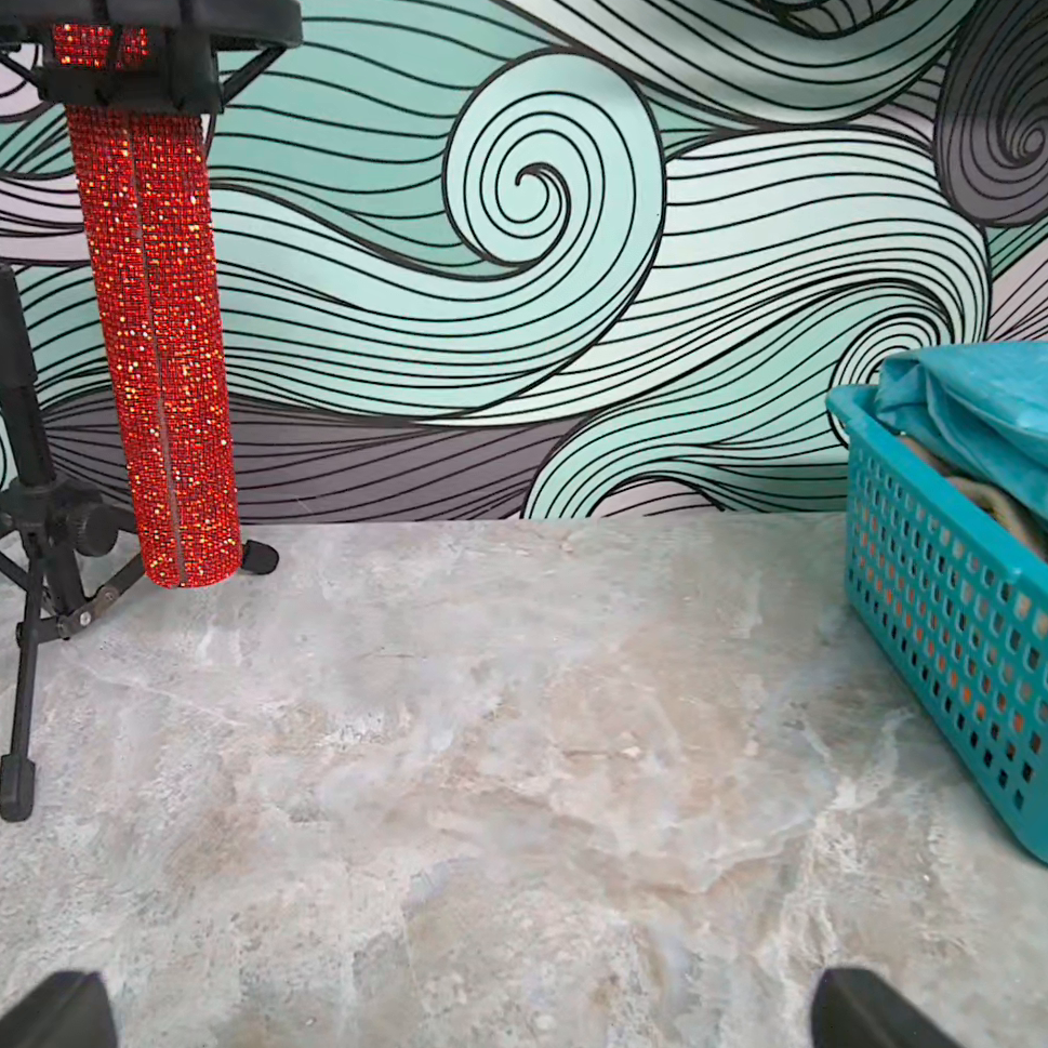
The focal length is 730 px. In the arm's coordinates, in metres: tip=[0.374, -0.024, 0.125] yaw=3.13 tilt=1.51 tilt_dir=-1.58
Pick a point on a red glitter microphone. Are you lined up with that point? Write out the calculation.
Red glitter microphone: pixel (157, 359)
Where the gripper would land if lowered vertically: below the image
Offset right in the image ≈ -0.110 m
Offset up in the image ≈ 0.207 m
Image right, in the arm's axes = (cos(yaw), sin(yaw)) = (cos(3.13), sin(3.13)) = (-1.000, 0.012)
Image up, in the arm's axes = (-sin(yaw), cos(yaw)) = (-0.012, -1.000)
Move = offset right * image right + offset up * image up = -0.110 * (-1.000, 0.012) + 0.207 * (-0.012, -1.000) = (0.108, -0.208) m
Target = tip + move = (0.374, -0.024) + (0.108, -0.208) = (0.482, -0.232) m
Distance to move = sqrt(0.108^2 + (-0.208)^2) = 0.234 m
Lined up (within 0.02 m)? 0.234 >= 0.02, so no
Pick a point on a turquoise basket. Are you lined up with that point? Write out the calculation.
Turquoise basket: pixel (1008, 673)
Where the gripper would land if lowered vertically: below the image
Offset right in the image ≈ 0.206 m
Offset up in the image ≈ 0.163 m
Image right, in the arm's axes = (cos(yaw), sin(yaw)) = (cos(3.13), sin(3.13)) = (-1.000, 0.012)
Image up, in the arm's axes = (-sin(yaw), cos(yaw)) = (-0.012, -1.000)
Move = offset right * image right + offset up * image up = 0.206 * (-1.000, 0.012) + 0.163 * (-0.012, -1.000) = (-0.208, -0.161) m
Target = tip + move = (0.374, -0.024) + (-0.208, -0.161) = (0.166, -0.185) m
Distance to move = sqrt((-0.208)^2 + (-0.161)^2) = 0.263 m
Lined up (within 0.02 m)? 0.263 >= 0.02, so no
